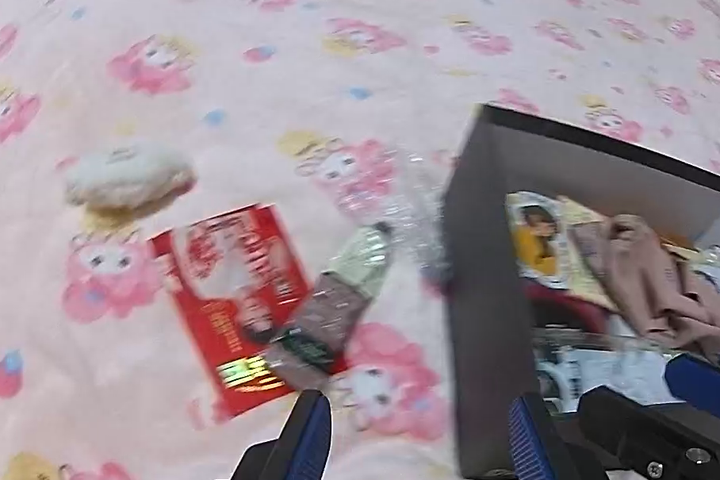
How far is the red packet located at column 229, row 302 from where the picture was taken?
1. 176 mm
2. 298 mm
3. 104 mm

2.

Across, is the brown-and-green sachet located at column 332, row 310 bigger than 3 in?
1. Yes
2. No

2.

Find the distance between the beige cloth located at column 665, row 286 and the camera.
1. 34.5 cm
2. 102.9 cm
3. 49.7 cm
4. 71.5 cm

1.

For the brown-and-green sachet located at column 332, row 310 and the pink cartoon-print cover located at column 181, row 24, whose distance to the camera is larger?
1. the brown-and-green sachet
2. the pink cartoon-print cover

2.

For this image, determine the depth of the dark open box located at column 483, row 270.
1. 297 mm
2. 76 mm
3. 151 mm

1.

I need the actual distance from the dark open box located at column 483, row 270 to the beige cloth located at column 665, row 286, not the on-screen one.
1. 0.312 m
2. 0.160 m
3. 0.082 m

2.

